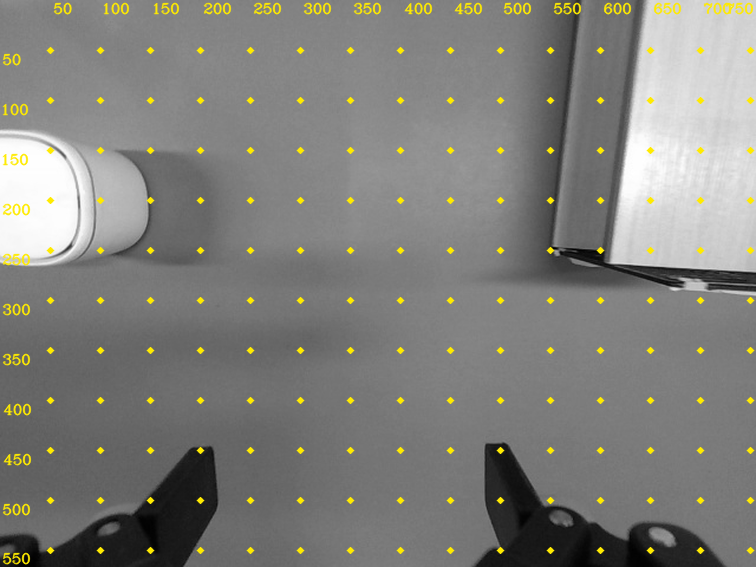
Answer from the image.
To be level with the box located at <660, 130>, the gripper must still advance 0.258 m.
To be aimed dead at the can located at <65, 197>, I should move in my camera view up.
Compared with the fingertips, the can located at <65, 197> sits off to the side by 0.297 m left.
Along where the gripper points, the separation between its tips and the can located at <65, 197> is 0.291 m.
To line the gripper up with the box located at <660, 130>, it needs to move 0.248 m right.
